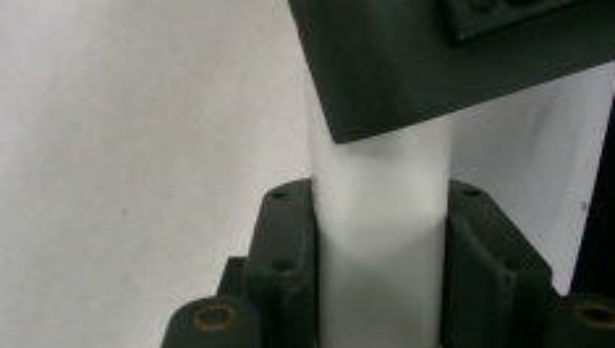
Input: Which is nearer to us in this shot, the surface at (45, 87) or the white tube near (380, 304)? Use a full sentence.
Output: The nearer to the camera, of the surface at (45, 87) and the white tube near (380, 304), is the white tube near (380, 304).
Input: What is the true 3D distance from the white tube near (380, 304) to the surface at (145, 74) in centimetres? Use a full sentence.
Output: The estimated distance from the surface at (145, 74) to the white tube near (380, 304) is 11.4 centimeters.
Input: How far is the surface at (273, 242) from me, looking through this camera in centimetres? Use a full sentence.
Output: In camera coordinates, the surface at (273, 242) has a depth of 8.5 centimeters.
Input: Report the depth value at the surface at (522, 226). I need it in centimetres. Use a full sentence.
Output: From the viewpoint of this photo, the surface at (522, 226) is 18.7 centimeters away.
Input: nearer the camera? the surface at (501, 3) or the surface at (145, 74)
Use a full sentence.
Output: Between the surface at (501, 3) and the surface at (145, 74), the lens is nearest to the surface at (501, 3).
Input: Depth reading at the surface at (48, 249) in centimetres? Use a full sentence.
Output: The scene depth at the surface at (48, 249) is 15.9 centimeters.
Input: Quick one: depth of the surface at (176, 160) in centimetres? Use a full sentence.
Output: From the viewpoint of this photo, the surface at (176, 160) is 16.9 centimeters away.
Input: Give the 3D distance separating the surface at (522, 226) and the surface at (45, 87). I need it in centimetres. Use a full sentence.
Output: The 3D distance between the surface at (522, 226) and the surface at (45, 87) comes to 15.4 centimeters.
